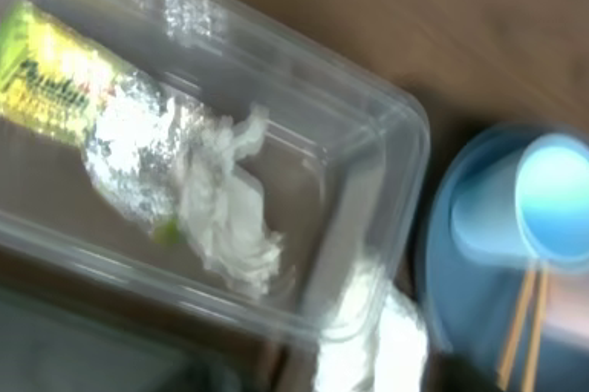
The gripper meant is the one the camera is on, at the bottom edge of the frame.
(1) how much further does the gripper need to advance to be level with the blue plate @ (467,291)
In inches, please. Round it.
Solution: Around 9 in
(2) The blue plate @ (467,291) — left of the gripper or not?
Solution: No
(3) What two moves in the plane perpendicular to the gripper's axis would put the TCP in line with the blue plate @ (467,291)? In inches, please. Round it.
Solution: Right: 4 in and down: 6 in
